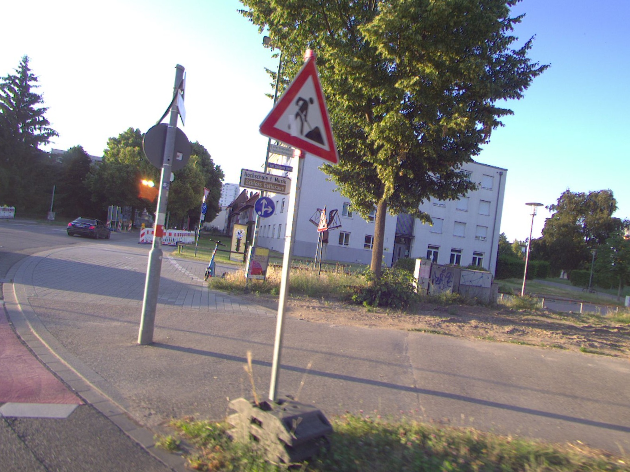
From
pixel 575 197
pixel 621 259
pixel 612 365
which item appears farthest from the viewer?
pixel 575 197

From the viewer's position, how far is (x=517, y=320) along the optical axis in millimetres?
11106

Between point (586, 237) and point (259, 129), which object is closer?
point (259, 129)

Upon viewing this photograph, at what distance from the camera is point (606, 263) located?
3261cm

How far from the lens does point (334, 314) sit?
890cm

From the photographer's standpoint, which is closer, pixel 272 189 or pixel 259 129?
pixel 259 129

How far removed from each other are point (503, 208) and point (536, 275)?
16.2 meters

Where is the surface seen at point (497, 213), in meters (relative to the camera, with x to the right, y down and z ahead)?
(20.21, -2.41, 42.06)

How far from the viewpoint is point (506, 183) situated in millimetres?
42540

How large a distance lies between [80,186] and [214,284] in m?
69.6

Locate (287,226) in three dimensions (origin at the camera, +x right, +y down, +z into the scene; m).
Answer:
(-2.72, -0.86, 38.97)

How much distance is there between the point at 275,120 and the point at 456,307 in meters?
10.7

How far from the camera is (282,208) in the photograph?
140 ft

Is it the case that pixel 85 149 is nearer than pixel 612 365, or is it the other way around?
pixel 612 365

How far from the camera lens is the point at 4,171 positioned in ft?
153

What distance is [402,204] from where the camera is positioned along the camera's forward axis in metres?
11.2

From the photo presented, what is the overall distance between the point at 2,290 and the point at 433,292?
1172 cm

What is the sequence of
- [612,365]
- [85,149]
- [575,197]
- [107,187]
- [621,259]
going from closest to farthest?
[612,365]
[621,259]
[107,187]
[575,197]
[85,149]

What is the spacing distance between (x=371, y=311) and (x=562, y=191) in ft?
241

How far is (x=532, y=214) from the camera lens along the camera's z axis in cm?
1747

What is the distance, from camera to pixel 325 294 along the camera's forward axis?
37.6 feet

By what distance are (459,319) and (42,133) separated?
58090mm

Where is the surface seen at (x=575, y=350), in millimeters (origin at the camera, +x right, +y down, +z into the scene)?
(5365, 2264, 7645)
